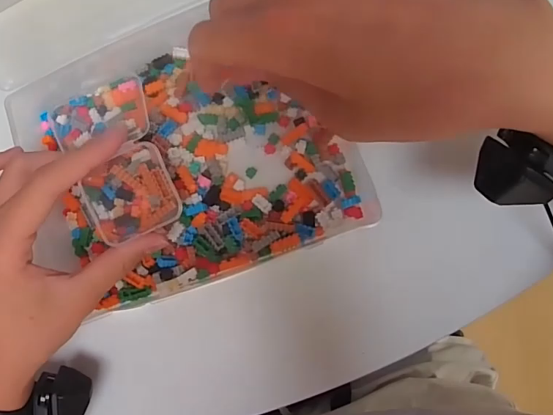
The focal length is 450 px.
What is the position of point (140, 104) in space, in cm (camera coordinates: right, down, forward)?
(-10.1, -7.8, 32.1)

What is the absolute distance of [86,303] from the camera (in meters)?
0.247

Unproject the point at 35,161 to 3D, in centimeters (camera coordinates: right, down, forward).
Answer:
(-15.0, -2.8, 25.0)

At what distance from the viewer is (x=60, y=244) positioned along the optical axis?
1.009 ft

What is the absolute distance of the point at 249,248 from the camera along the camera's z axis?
315 mm

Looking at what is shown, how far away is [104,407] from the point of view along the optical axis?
12.78 inches

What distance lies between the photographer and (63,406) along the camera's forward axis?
279 millimetres

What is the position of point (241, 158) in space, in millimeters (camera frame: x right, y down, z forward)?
(-25, -36, 327)

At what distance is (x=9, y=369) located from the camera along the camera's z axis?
0.236 metres

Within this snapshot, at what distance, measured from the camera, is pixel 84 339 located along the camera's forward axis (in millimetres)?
322

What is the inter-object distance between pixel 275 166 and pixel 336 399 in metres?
0.236

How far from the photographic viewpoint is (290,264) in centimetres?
31.5

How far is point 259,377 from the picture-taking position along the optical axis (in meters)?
0.324
